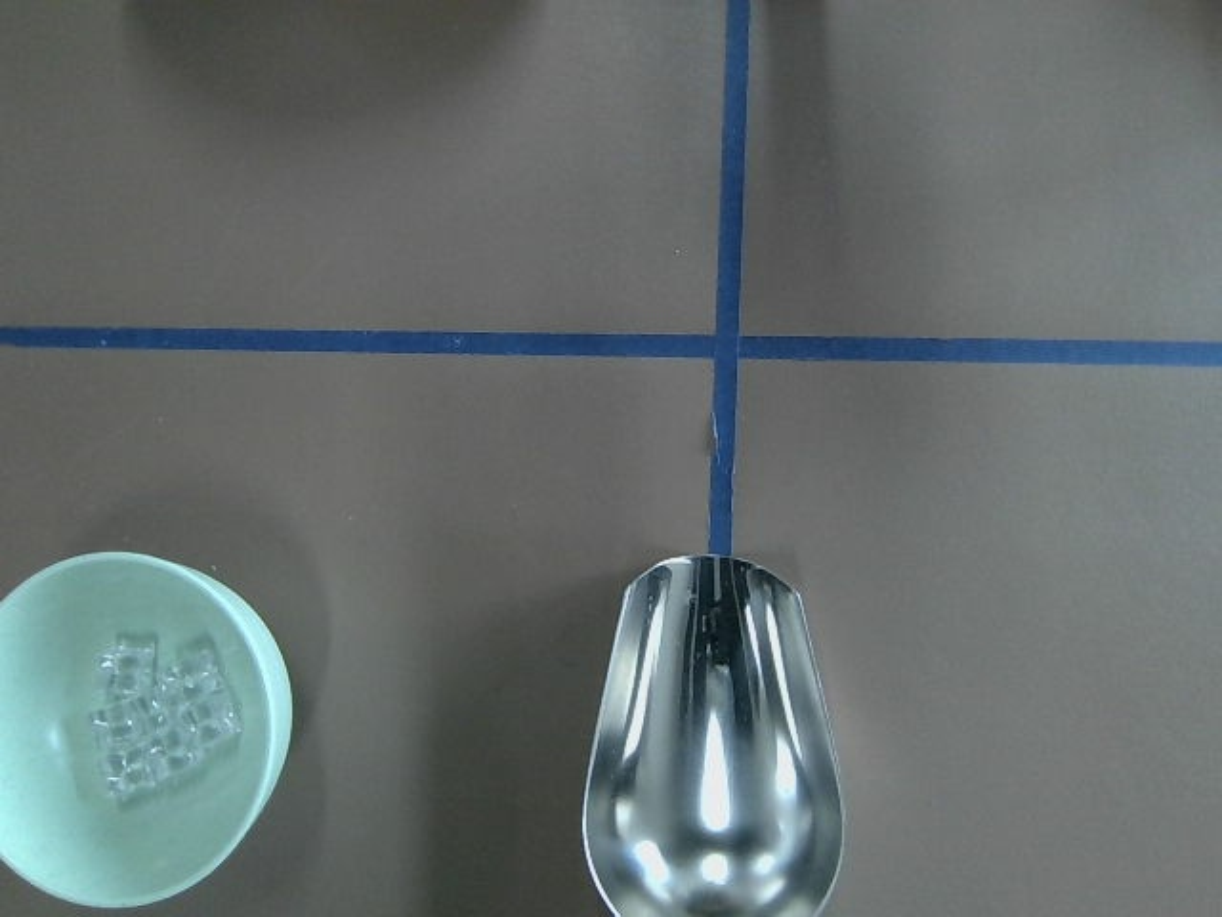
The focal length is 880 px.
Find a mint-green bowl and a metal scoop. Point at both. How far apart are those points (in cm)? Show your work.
Mint-green bowl: pixel (96, 851), depth: about 36.8 cm
Metal scoop: pixel (711, 816), depth: about 34.2 cm
Gap across the image: about 25.6 cm
Depth gap = 36.8 - 34.2 = 2.6 cm
Straight-line distance = sqrt(gap across the image^2 + depth gap^2) = sqrt(25.6^2 + 2.6^2) = 25.7 cm
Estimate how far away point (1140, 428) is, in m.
0.361
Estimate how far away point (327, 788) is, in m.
0.389
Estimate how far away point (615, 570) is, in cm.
38.1
